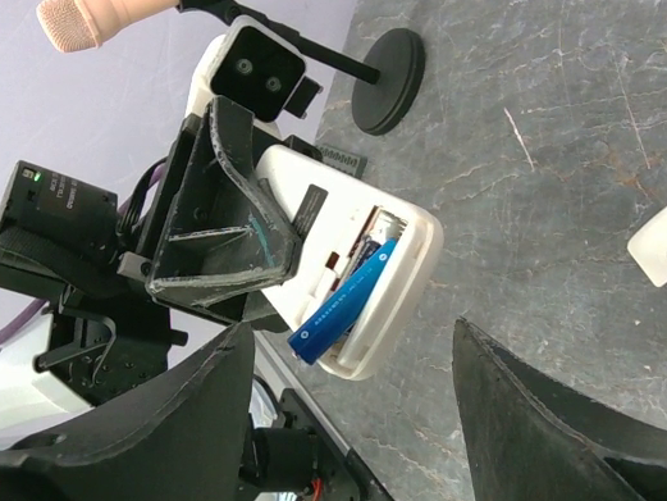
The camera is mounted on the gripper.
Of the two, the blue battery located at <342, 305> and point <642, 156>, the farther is point <642, 156>.
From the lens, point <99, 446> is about 7 centimetres away.
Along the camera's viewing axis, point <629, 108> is 34 centimetres out.
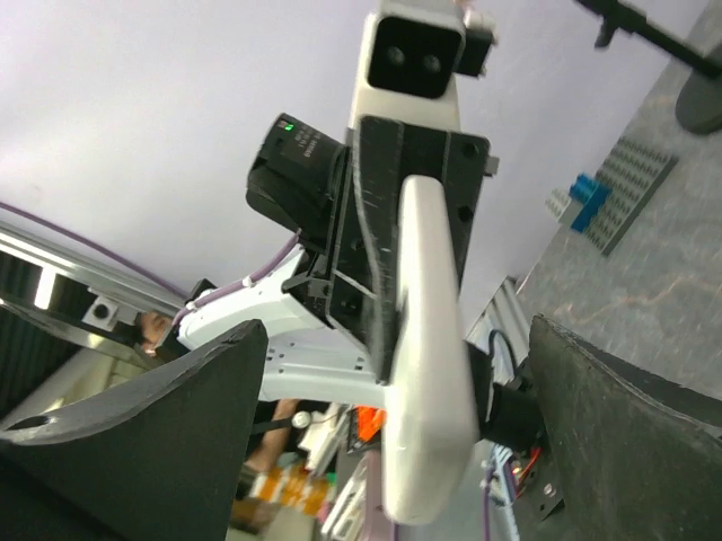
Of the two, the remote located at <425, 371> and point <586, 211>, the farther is point <586, 211>.
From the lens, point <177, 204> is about 78 centimetres away.
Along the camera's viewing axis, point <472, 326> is 83 centimetres out.
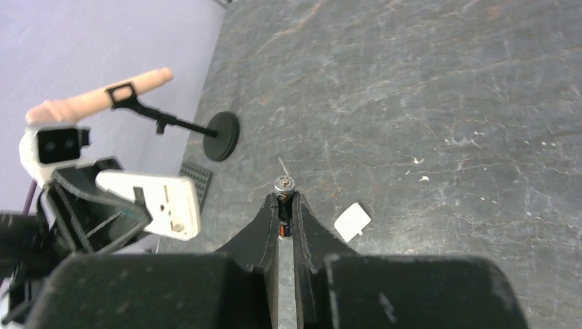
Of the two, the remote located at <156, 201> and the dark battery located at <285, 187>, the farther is the remote.
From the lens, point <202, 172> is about 68 centimetres away.
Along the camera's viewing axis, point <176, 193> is 25 centimetres out.
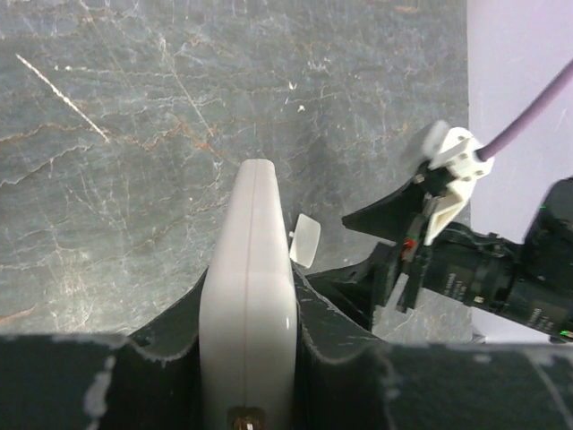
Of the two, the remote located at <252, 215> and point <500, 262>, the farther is point <500, 262>.
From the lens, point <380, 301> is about 30 centimetres away.
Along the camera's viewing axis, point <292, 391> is 7 centimetres out.
